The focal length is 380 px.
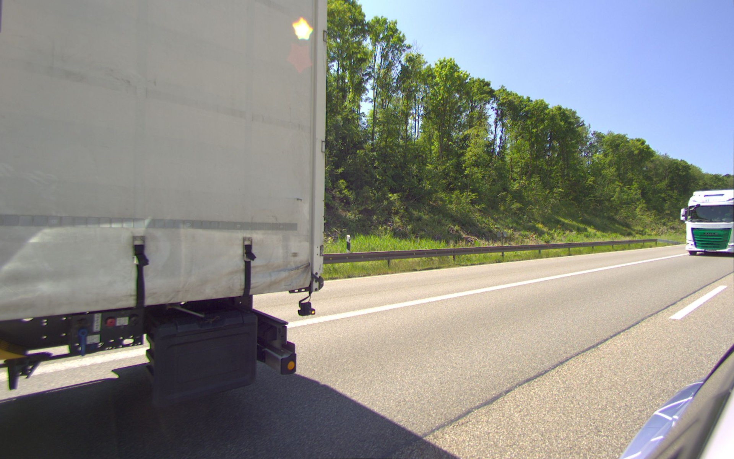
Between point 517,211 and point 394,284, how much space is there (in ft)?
197

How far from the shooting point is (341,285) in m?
10.1

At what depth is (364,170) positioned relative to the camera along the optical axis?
42.0m

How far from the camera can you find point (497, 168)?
6629 cm

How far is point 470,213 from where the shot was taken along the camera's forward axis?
51971 mm

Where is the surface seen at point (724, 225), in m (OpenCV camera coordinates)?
(21.08, 0.05, 22.07)

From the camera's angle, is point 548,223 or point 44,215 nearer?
point 44,215

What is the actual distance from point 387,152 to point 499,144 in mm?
36207

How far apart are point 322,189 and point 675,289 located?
28827 millimetres

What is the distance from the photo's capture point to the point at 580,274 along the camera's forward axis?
41.1 feet

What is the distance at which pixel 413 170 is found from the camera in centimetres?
5220

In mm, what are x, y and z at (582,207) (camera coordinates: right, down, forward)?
(43565, -3268, 74917)

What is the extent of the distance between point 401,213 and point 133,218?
118 ft

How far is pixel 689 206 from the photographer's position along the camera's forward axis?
935 inches

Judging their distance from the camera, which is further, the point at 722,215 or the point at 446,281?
the point at 722,215

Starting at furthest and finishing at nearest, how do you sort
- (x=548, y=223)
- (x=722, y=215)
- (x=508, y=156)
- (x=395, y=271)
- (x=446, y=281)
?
(x=508, y=156) → (x=548, y=223) → (x=722, y=215) → (x=395, y=271) → (x=446, y=281)

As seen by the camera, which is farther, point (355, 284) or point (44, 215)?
point (355, 284)

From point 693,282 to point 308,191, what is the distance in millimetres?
30063

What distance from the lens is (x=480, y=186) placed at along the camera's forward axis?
64.3 m

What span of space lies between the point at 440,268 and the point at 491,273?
205 centimetres

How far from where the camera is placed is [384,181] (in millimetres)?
45416

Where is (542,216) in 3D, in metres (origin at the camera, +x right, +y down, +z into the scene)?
(29.45, -1.38, 61.85)

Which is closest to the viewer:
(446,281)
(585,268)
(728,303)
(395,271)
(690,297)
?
(728,303)
